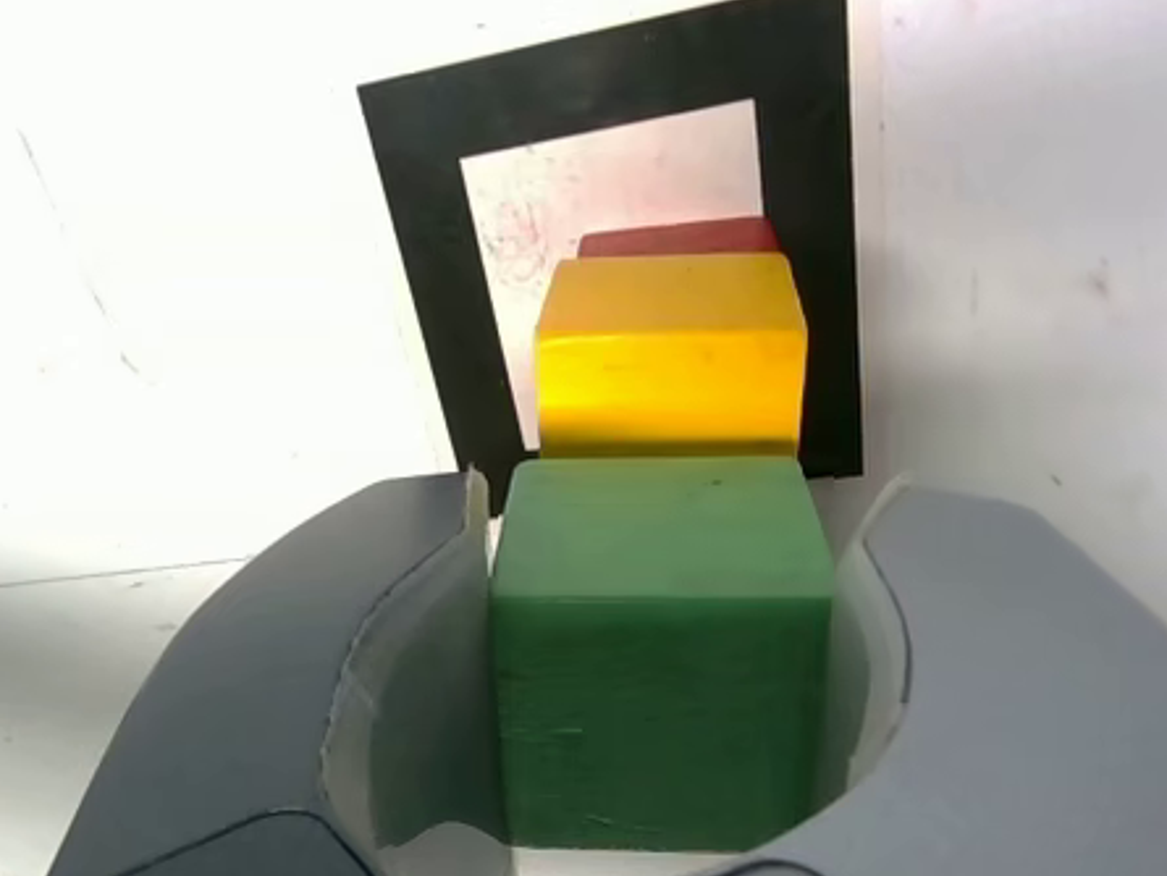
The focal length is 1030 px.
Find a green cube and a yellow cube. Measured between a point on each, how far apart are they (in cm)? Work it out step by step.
Green cube: at (659, 583), depth ≈ 11.7 cm
Yellow cube: at (664, 355), depth ≈ 15.4 cm
Difference across the image ≈ 3.5 cm
Depth difference = 15.4 − 11.7 = 3.7 cm
Total distance = √(difference across the image² + depth difference²) = √(3.5² + 3.7²) = 5.1 cm
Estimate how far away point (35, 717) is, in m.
0.338
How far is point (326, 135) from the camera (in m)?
0.219
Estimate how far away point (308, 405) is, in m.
0.257
